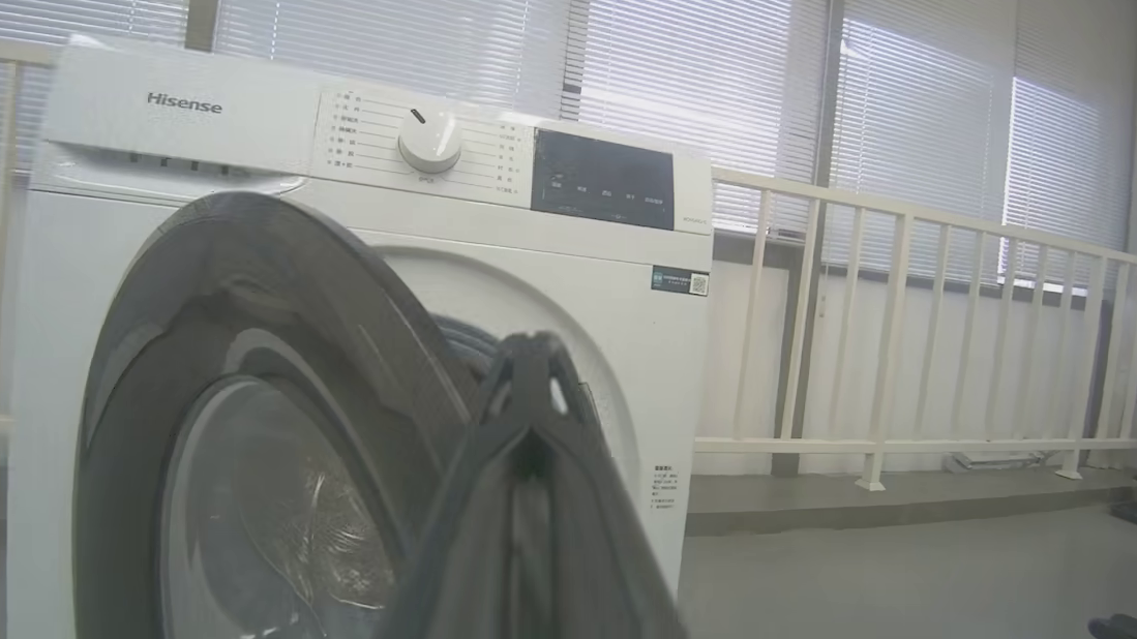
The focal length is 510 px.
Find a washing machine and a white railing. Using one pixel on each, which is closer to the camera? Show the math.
Washing machine: pixel (418, 206), depth ≈ 44.2 cm
White railing: pixel (1071, 444), depth ≈ 189.3 cm
Compare the depths: 44.2 < 189.3
Closer to the camera: washing machine
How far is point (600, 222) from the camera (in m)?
0.492
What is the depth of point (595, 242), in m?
0.488
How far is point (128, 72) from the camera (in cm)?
38.9
